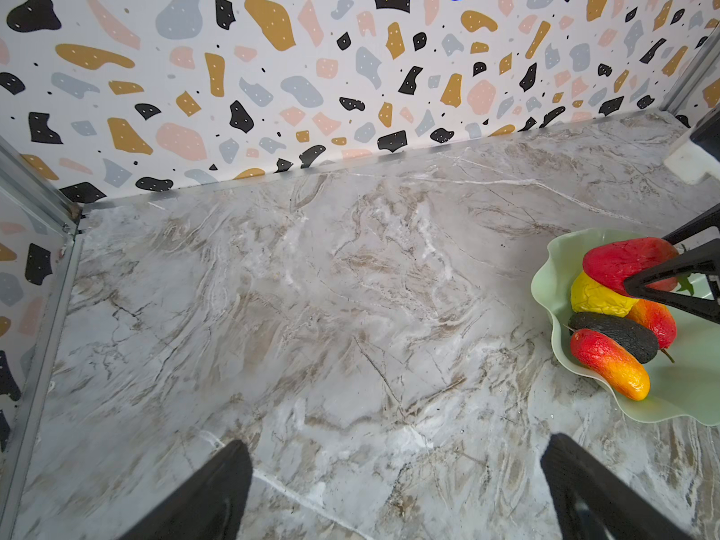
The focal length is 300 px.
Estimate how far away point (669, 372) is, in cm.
34.1
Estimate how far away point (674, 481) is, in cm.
30.5
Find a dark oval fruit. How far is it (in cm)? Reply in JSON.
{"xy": [623, 330], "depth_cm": 33.2}
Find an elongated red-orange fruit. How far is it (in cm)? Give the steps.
Position in the image: (596, 349)
Endpoints: (601, 375), (623, 348)
Size in the image = √((623 − 601)² + (375 − 348)²) = 35 px
Real size ≈ 3.4 cm
Depth = focal length × real size / size in the image = 300 × 3.4 / 35 = 29.1 cm
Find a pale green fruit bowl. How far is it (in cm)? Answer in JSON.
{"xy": [697, 387], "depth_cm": 31.4}
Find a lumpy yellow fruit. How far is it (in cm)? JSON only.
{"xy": [596, 299], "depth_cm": 35.1}
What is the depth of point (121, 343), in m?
0.35
